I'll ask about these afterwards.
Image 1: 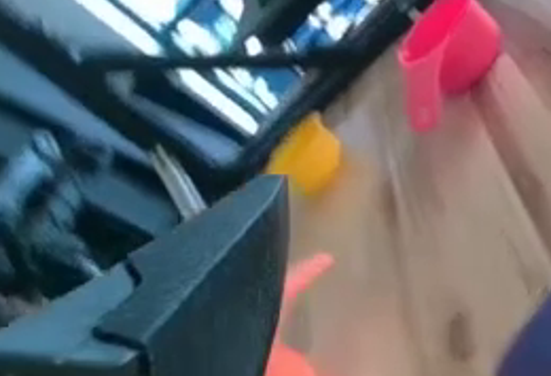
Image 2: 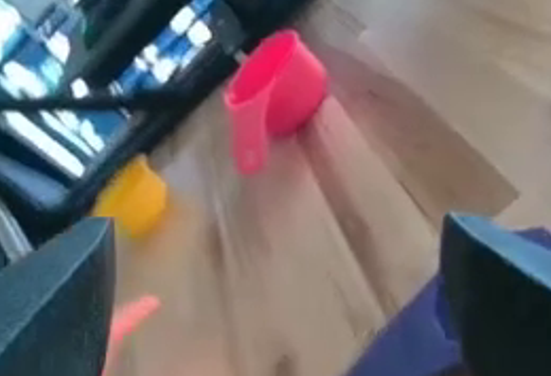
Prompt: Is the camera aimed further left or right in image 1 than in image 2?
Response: left

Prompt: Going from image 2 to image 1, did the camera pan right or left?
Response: left

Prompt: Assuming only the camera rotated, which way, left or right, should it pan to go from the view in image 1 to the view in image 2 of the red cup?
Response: right

